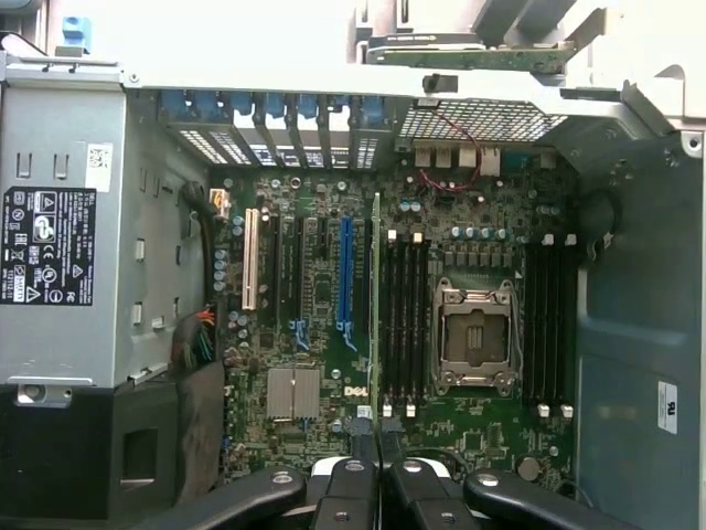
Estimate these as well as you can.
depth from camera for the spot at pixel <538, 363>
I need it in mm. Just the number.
381
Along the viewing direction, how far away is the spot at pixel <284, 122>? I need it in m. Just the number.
0.280
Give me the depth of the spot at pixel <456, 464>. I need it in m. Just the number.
0.375
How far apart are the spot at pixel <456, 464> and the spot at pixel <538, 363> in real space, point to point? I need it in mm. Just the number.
114
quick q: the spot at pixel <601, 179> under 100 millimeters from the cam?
no
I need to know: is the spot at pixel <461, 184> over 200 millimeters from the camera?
yes
